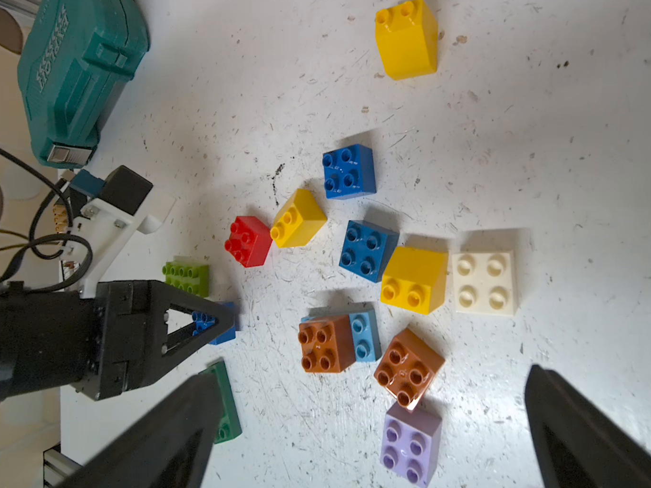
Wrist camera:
Q: I need to know which of the lilac brick at (411,439) and the white lego brick at (480,271) is closer to the gripper fingertips.
A: white lego brick
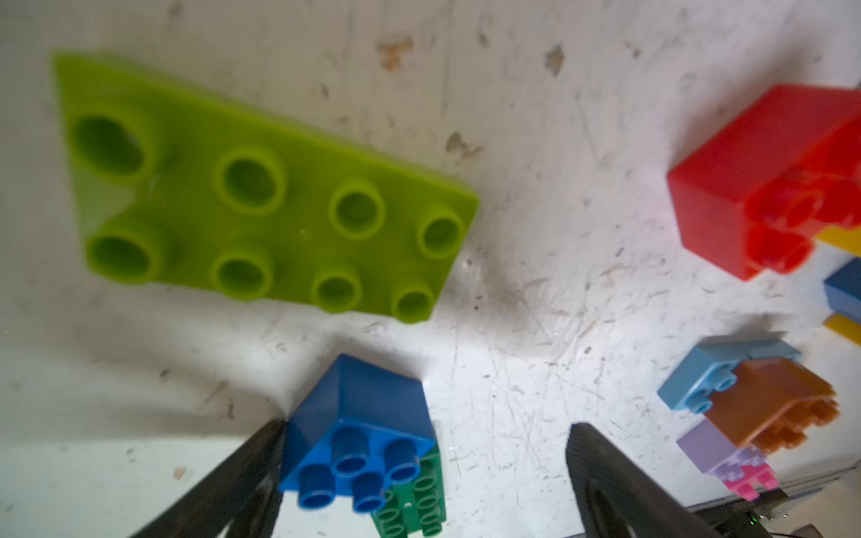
Q: I need to know which of the blue square lego brick at (360,430) and the lime brick at (222,198) is closer to the gripper fingertips.
A: blue square lego brick
